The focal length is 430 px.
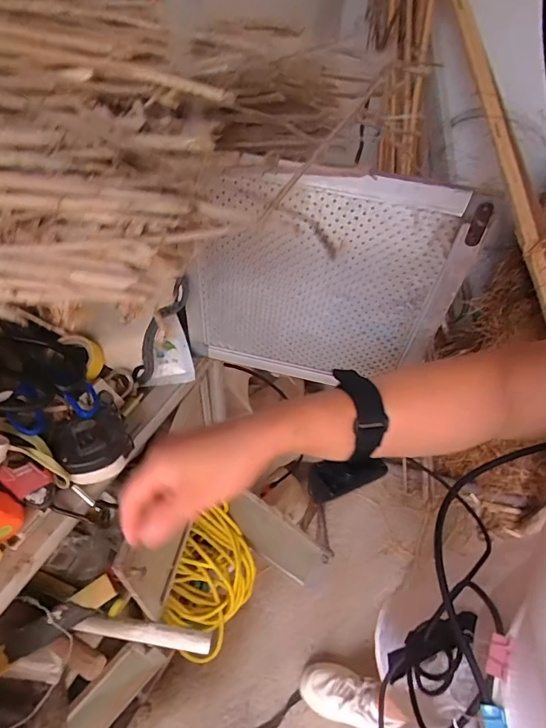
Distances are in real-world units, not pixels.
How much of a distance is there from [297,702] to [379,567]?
40.6 cm

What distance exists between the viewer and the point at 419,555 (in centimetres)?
133.6

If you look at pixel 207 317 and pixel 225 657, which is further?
pixel 225 657

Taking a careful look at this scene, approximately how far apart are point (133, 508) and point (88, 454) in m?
0.119

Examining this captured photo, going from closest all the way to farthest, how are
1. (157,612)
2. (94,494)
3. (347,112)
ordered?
(94,494), (157,612), (347,112)

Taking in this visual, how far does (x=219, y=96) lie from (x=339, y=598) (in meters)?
1.332

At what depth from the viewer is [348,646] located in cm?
117.6

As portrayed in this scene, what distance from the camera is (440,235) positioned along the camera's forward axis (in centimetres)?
37.0

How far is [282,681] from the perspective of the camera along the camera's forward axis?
1.108 metres

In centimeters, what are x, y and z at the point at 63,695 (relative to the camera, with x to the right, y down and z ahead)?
(-25.9, 40.8, 53.6)

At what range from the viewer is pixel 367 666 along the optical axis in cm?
114.4

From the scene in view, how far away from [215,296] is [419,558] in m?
1.199

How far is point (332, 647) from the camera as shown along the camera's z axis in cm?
117.3

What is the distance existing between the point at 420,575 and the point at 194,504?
1229 millimetres

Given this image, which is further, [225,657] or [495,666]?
[225,657]

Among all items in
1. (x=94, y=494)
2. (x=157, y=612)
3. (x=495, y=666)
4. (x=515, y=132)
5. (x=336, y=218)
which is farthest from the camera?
(x=515, y=132)

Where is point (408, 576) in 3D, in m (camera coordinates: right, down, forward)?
(0.403, 0.632, 1.294)

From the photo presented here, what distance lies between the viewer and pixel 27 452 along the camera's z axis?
15.33 inches

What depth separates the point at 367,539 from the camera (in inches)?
52.49

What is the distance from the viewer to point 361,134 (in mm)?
1184

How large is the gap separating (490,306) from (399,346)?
1226 mm

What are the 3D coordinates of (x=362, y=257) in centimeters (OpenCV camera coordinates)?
(8.1, -9.7, 39.6)

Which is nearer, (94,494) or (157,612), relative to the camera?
(94,494)
